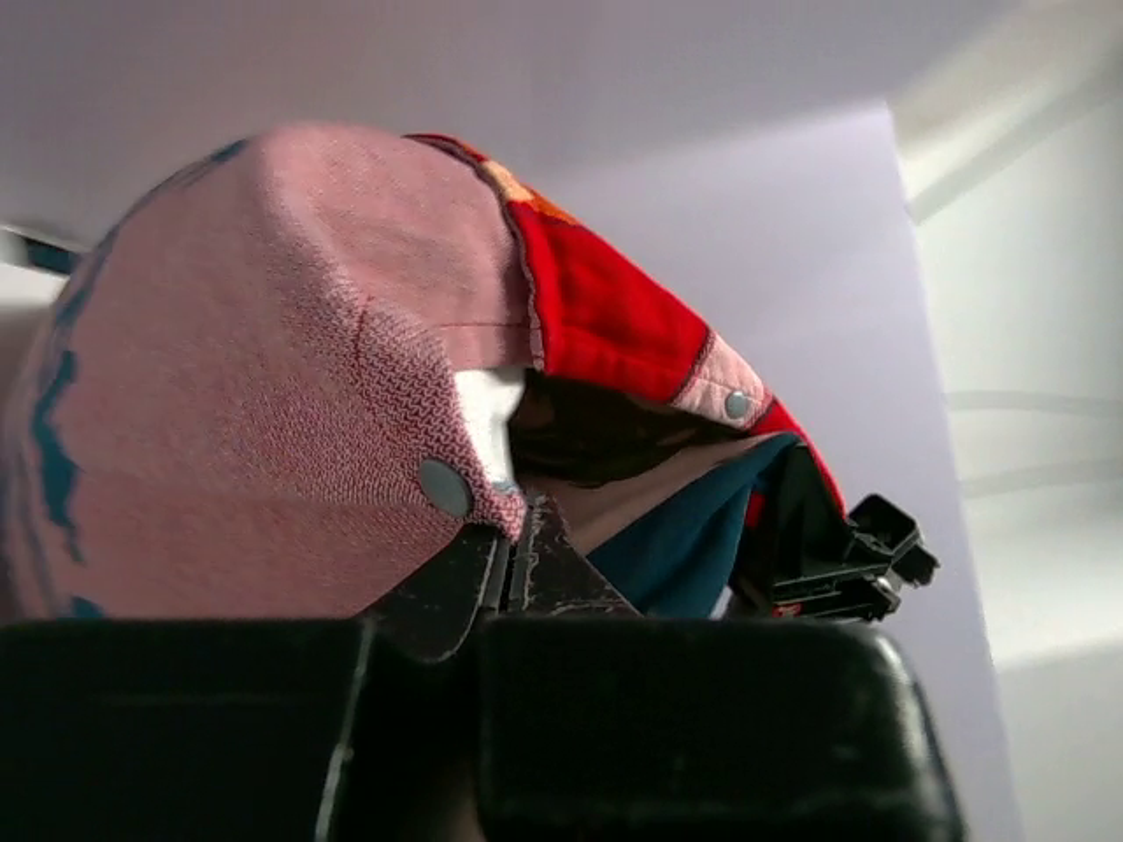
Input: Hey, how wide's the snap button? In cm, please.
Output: 1.1cm
